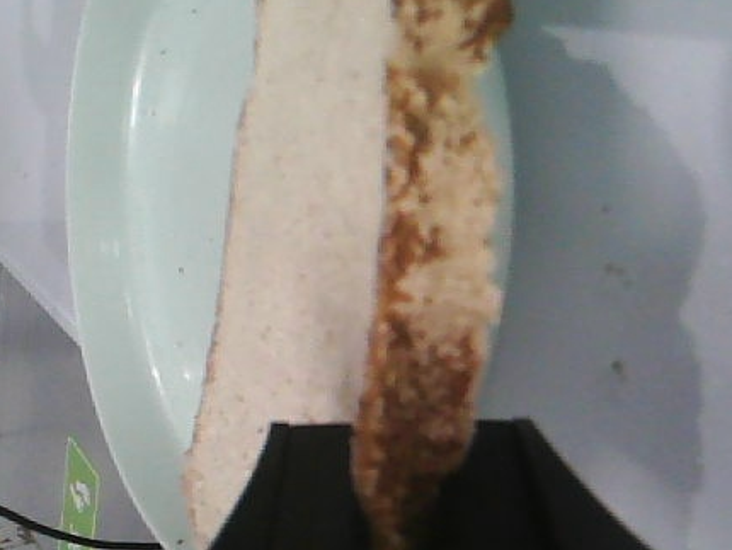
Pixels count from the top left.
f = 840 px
> Ranking the spot at (45,128) and the spot at (620,126) by distance from the camera, which comes out farther?
A) the spot at (620,126)
B) the spot at (45,128)
B
> Which is closer: the spot at (707,183), the spot at (567,475)?
A) the spot at (707,183)
B) the spot at (567,475)
B
> the camera and the spot at (395,314) less than 0.07 m apart?
A) No
B) Yes
A
> If I'm looking through this camera, how far away is the spot at (560,145)?
A) 0.03 m
B) 0.14 m
C) 0.07 m
D) 0.31 m
B
> camera to the spot at (424,46) distance pls
A) 0.06 m
B) 0.04 m
C) 0.08 m
D) 0.11 m
D
